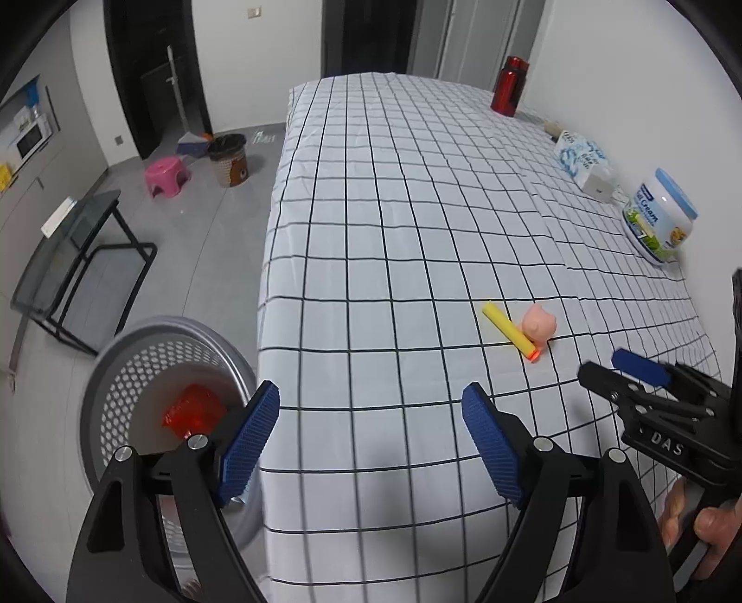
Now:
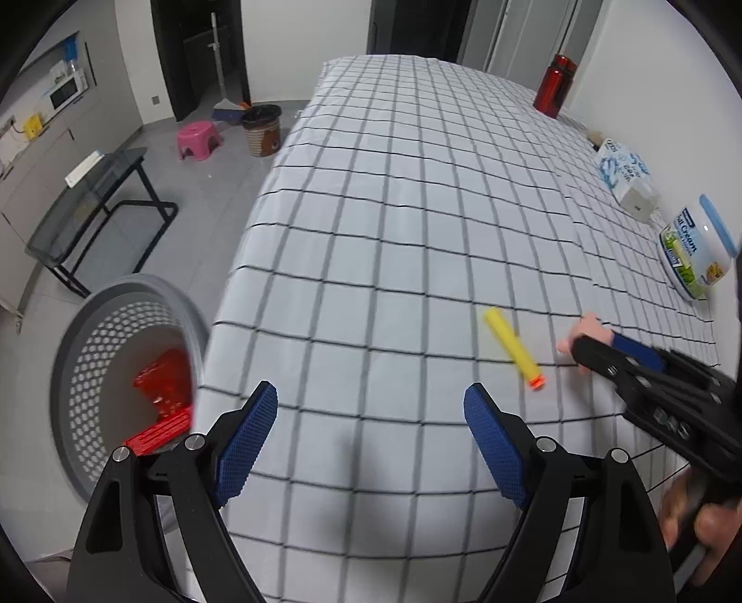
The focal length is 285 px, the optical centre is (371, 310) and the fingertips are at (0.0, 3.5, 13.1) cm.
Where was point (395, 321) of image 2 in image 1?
[413, 324]
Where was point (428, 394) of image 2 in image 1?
[451, 378]
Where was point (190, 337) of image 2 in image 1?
[229, 367]
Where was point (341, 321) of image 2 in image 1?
[371, 332]
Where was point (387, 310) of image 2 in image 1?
[406, 317]
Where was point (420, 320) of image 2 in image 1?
[434, 320]
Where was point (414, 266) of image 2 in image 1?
[419, 277]
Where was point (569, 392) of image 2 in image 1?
[561, 360]
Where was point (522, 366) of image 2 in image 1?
[519, 345]
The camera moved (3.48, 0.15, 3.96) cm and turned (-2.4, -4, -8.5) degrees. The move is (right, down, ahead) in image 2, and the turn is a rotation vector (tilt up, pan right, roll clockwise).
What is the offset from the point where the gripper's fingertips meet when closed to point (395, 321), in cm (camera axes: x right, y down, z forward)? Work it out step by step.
Match in image 1: (413, 324)
Lens distortion: small
Corrected for the turn = (413, 324) rotated by (2.4, 4, 8.5) degrees = (432, 320)
Shift in x = 432 - 395 = 37 px
Pixels from centre = 432 - 371 = 61 px
Depth = (focal length · move right - pixels from centre · move ahead) / shift = (285 · 3.48 - 61 · 3.96) / 37 = (991.8 - 241.56) / 37 = 750.24 / 37 = 20.3 cm
Right of the camera = (x - centre x) · depth / focal length = (395 - 371) · 20.3 / 285 = 1.7 cm
Down from the camera = (y - centre y) · depth / focal length = (321 - 310) · 20.3 / 285 = 0.8 cm
Offset = (right, down, depth) - fingertips = (1.7, 0.8, 20.3) - (0.0, 3.5, 13.1) = (1.7, -2.7, 7.2) cm
If I closed now, would that point be between the fingertips? no
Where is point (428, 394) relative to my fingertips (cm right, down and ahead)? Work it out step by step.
Match in image 1: (451, 378)
Lens distortion: small
Corrected for the turn = (451, 378) rotated by (2.4, 4, 8.5) degrees = (462, 379)
Shift in x = 462 - 428 = 34 px
Pixels from centre = 462 - 371 = 91 px
Depth = (focal length · move right - pixels from centre · move ahead) / shift = (285 · 3.48 - 91 · 3.96) / 34 = (991.8 - 360.36) / 34 = 631.44 / 34 = 18.6 cm
Right of the camera ≈ 3.9 cm
Down from the camera ≈ 5.7 cm
Offset = (right, down, depth) - fingertips = (3.9, 5.7, 18.6) - (0.0, 3.5, 13.1) = (3.9, 2.2, 5.5) cm
If I closed now, would that point be between the fingertips? no
